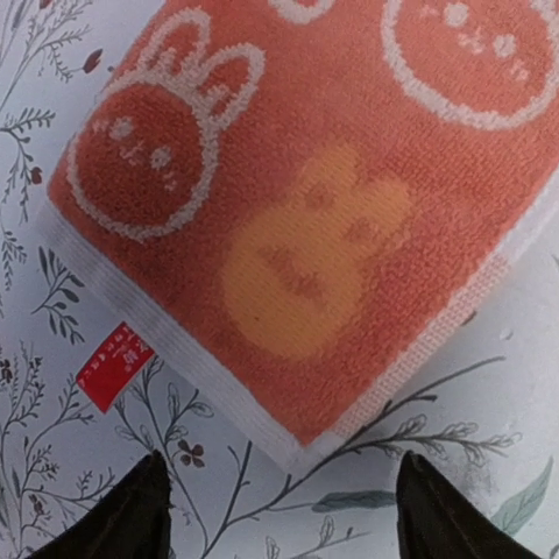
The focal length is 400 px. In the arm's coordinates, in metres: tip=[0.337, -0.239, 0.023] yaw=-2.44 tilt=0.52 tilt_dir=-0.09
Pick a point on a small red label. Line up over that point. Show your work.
Small red label: at (124, 354)
Spot straight below the gripper: (304, 447)
Error right in the picture ≈ -0.055 m
Error up in the picture ≈ 0.025 m
Picture right, in the arm's axes = (cos(yaw), sin(yaw)) = (cos(-2.44), sin(-2.44)) = (-0.764, -0.645)
Picture up, in the arm's axes = (-sin(yaw), cos(yaw)) = (0.645, -0.764)
Move = error right * picture right + error up * picture up = -0.055 * (-0.764, -0.645) + 0.025 * (0.645, -0.764) = (0.058, 0.016) m
Target = tip + move = (0.337, -0.239) + (0.058, 0.016) = (0.395, -0.223) m
Length of the move = sqrt(0.058^2 + 0.016^2) = 0.060 m
Lined up already (within 0.02 m)? 0.060 >= 0.02, so no
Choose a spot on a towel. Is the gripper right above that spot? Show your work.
Towel: at (297, 186)
Spot straight below the gripper: (304, 447)
Error right in the picture ≈ -0.001 m
Error up in the picture ≈ 0.074 m
Picture right, in the arm's axes = (cos(yaw), sin(yaw)) = (cos(-2.44), sin(-2.44)) = (-0.764, -0.645)
Picture up, in the arm's axes = (-sin(yaw), cos(yaw)) = (0.645, -0.764)
Move = error right * picture right + error up * picture up = -0.001 * (-0.764, -0.645) + 0.074 * (0.645, -0.764) = (0.048, -0.056) m
Target = tip + move = (0.337, -0.239) + (0.048, -0.056) = (0.385, -0.295) m
Length of the move = sqrt(0.048^2 + (-0.056)^2) = 0.074 m
Lined up (within 0.02 m)? 0.074 >= 0.02, so no
